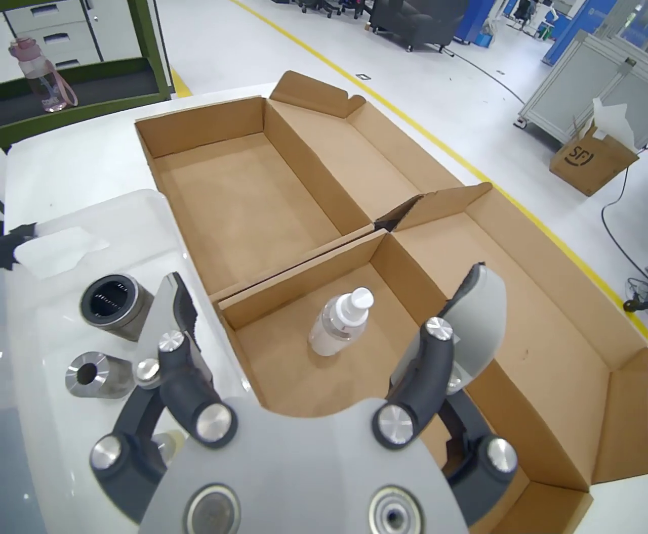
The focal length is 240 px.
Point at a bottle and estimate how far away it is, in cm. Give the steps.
Location: (340, 323)
Endpoints: (322, 309), (361, 333)
Apparent size = sqrt((361 - 322)^2 + (333 - 309)^2) = 46 px
Real size: about 3.7 cm
Distance from the camera = focal length * real size / apparent size = 240 * 3.7 / 46 = 19.3 cm
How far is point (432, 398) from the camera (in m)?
0.067
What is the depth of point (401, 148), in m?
0.477
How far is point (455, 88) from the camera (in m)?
2.376
